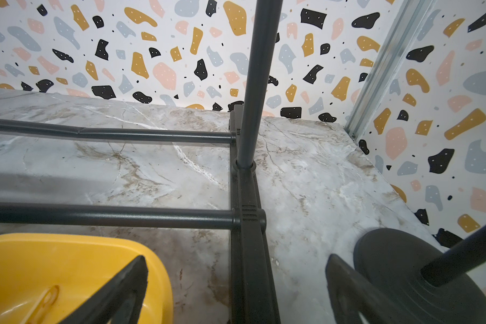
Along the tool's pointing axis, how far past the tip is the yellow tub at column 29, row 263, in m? around 0.024 meters
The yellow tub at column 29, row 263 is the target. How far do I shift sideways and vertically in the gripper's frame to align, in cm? 15.4 centimeters left and 3.5 centimeters down
